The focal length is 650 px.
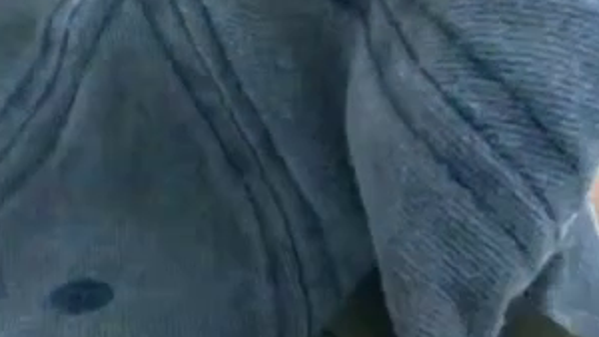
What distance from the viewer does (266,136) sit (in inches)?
4.16

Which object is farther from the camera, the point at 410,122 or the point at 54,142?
the point at 54,142

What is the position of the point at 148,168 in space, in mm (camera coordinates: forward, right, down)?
(113, -25, 0)

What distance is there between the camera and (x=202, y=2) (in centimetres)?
10.6

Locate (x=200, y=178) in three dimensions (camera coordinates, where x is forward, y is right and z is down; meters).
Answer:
(0.110, -0.016, 0.002)

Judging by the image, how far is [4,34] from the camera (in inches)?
4.58

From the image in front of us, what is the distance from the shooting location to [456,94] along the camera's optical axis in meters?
0.08

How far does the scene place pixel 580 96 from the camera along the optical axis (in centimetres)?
7.7

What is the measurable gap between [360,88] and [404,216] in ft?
0.07

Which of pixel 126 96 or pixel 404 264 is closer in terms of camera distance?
pixel 404 264

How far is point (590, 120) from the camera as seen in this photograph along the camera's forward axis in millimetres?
78

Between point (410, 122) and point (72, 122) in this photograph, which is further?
point (72, 122)

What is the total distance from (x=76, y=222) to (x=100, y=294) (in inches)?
0.52

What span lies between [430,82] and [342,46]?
21 mm

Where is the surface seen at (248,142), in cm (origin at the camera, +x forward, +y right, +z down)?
(10.7, -0.8, -0.4)

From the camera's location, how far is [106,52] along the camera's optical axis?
0.11 m

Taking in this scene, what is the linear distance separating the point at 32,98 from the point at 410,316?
0.08 meters

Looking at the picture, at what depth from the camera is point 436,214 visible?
7.7cm

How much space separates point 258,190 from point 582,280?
0.05 metres

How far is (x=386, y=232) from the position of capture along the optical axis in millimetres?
79
